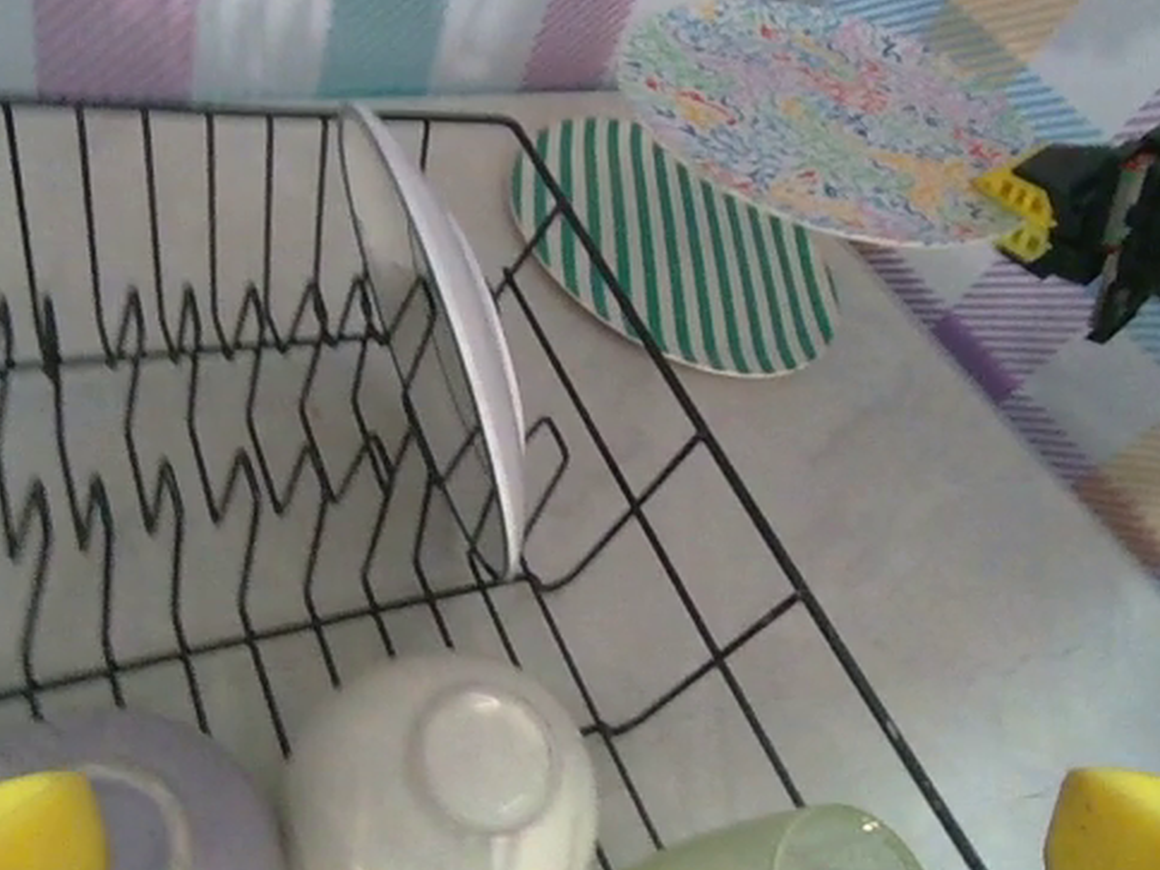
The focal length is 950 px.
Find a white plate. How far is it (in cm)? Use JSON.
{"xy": [487, 379], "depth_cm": 30.5}
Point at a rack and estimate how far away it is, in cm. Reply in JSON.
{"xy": [183, 435], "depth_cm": 42.9}
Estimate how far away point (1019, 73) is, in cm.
71.6
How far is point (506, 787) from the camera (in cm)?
29.6
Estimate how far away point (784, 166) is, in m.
0.499
